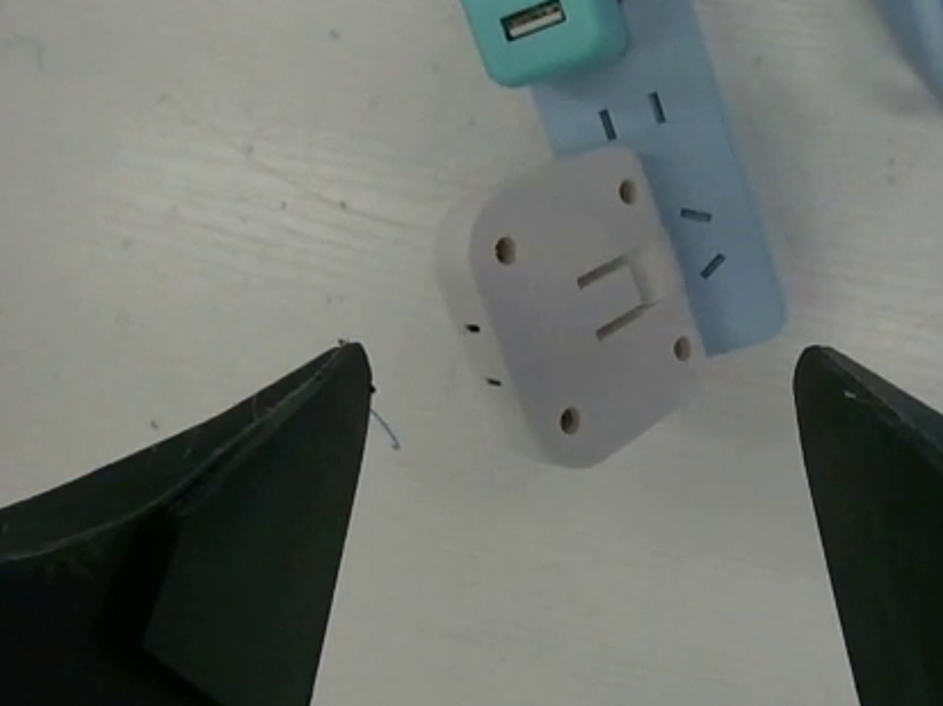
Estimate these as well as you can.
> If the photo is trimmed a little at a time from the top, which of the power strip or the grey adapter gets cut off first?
the power strip
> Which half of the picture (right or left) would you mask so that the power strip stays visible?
left
